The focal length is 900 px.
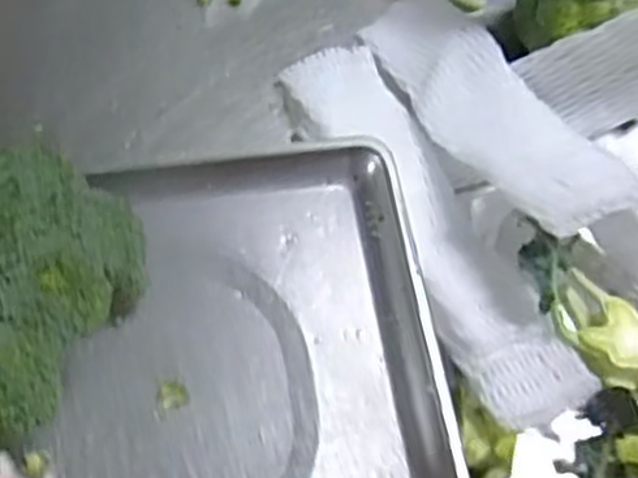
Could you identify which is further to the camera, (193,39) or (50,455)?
(193,39)

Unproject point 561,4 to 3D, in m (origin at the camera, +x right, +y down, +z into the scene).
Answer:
(0.149, -0.145, 0.566)

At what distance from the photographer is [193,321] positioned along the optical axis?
0.436 meters

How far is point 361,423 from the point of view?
425 millimetres

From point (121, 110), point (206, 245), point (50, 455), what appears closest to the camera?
point (50, 455)

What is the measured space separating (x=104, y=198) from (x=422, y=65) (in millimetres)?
278

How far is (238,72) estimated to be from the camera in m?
0.620

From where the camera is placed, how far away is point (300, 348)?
0.437m

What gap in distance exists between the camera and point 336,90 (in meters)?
0.603

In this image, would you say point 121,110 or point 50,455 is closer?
point 50,455

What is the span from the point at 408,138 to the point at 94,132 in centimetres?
20.7

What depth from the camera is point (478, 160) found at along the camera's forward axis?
53.8 cm

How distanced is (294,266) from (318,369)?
54 millimetres

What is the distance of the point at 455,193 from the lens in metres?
0.585

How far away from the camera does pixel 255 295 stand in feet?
1.465

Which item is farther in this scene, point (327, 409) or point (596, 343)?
point (596, 343)

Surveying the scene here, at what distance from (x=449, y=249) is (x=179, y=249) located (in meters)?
0.176

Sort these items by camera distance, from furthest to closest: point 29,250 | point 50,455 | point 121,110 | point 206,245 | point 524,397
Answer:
1. point 121,110
2. point 524,397
3. point 206,245
4. point 50,455
5. point 29,250

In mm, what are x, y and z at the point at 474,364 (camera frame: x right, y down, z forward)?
(83, 67, 497)

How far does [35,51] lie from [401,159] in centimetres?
26.7

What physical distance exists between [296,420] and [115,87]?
0.961 feet

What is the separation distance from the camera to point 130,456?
40.9cm

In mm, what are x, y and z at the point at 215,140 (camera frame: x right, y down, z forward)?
(-69, -66, 596)
